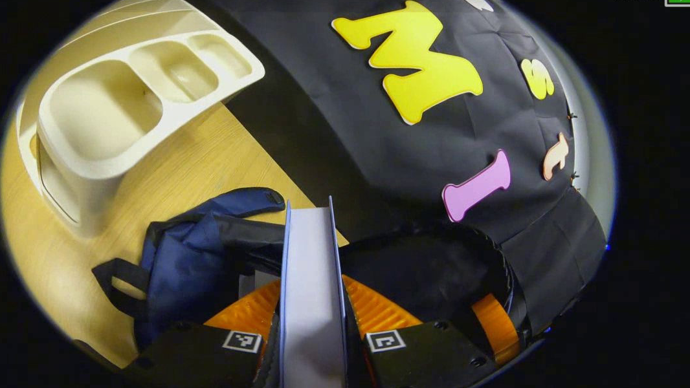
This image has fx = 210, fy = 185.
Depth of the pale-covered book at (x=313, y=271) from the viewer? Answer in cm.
12.4 centimetres

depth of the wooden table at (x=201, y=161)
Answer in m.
0.267 metres

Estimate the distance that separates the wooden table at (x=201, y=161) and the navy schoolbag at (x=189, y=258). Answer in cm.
19.5 centimetres

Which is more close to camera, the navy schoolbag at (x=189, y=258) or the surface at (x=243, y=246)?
the navy schoolbag at (x=189, y=258)

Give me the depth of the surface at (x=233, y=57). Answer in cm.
15.1 centimetres

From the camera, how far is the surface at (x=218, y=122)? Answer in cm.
33.7 centimetres

